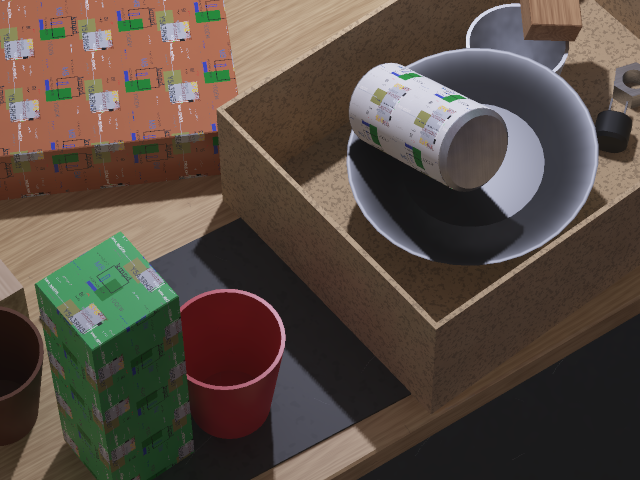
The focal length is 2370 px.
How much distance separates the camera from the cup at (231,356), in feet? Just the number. 5.9
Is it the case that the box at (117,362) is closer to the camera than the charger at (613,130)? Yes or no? yes
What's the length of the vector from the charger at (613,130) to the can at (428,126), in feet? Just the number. 0.7
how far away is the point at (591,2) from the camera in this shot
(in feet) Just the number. 6.7
